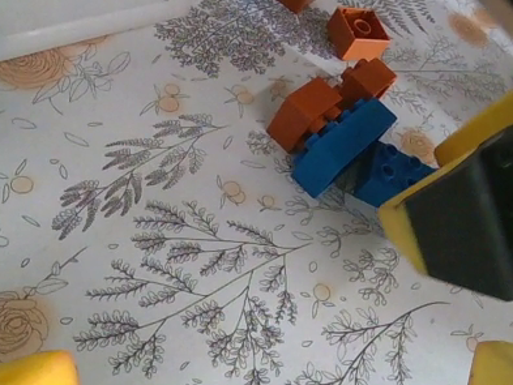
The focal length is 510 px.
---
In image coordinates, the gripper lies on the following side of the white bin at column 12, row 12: right.
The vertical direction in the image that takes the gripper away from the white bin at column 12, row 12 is down.
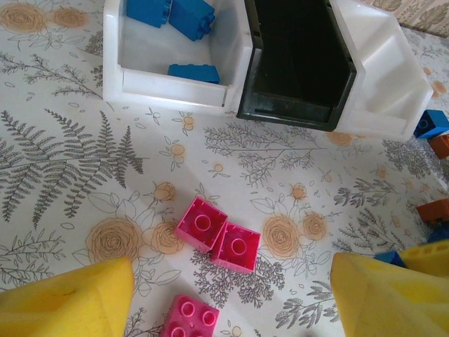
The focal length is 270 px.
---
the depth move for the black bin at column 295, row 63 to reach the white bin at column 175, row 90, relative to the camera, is closer
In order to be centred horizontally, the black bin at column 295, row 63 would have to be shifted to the left.
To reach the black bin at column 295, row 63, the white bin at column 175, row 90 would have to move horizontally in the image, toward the right.
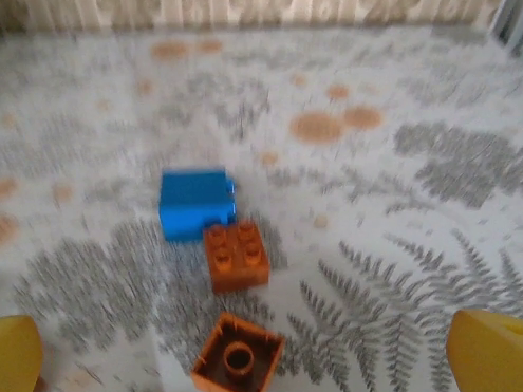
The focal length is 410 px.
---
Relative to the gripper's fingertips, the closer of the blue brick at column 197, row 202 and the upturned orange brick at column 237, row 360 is the upturned orange brick.
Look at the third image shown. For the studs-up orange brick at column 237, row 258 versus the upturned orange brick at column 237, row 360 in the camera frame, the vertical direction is up.
